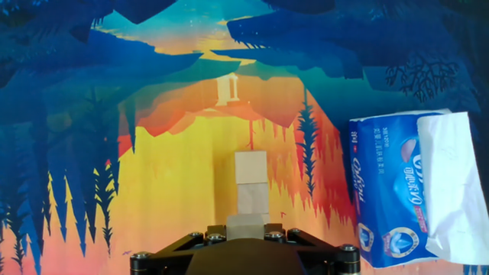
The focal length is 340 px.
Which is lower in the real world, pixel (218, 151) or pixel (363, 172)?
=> It's pixel (218, 151).
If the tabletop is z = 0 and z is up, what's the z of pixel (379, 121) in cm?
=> Its height is 4.1 centimetres.
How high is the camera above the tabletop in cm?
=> It's 34.3 centimetres up.
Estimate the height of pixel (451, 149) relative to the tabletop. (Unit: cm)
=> It's 4.9 centimetres up.
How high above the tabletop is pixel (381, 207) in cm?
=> It's 4.6 centimetres up.
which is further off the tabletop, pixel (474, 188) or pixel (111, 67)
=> It's pixel (474, 188).
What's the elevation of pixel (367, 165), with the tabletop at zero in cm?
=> It's 3.8 centimetres up.
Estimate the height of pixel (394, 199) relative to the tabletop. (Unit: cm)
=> It's 4.9 centimetres up.
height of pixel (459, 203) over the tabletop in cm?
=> It's 5.1 centimetres up.
